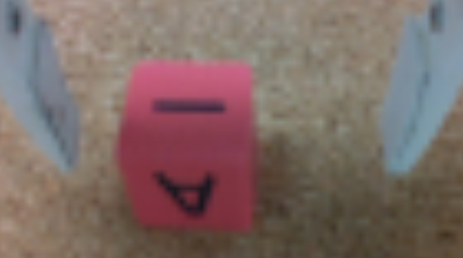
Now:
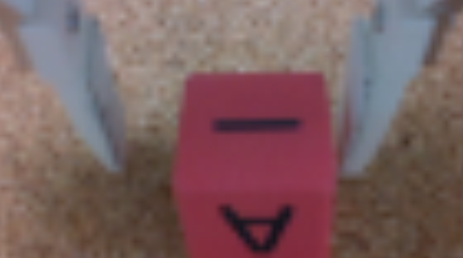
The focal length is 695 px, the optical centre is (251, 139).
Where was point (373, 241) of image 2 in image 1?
[294, 212]
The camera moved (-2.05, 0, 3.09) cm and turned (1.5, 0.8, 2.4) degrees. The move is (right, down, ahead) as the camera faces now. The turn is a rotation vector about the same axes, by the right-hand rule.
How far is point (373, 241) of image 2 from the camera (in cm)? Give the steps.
Match in image 1: (294, 212)
Lens distortion: small
With the camera's turn undone = (294, 212) rotated by (-1.5, -0.8, -2.4) degrees = (288, 229)
Disparity in x = 288 − 373 = -85 px
Pixels from centre = 288 − 251 = 37 px
Depth = (focal length × move right − pixels from centre × move ahead) ÷ disparity = (695 × (-2.05) − 37 × 3.09) ÷ (-85) = (-1424.75 − 114.33) ÷ (-85) = -1539.08 ÷ (-85) = 18.1 cm
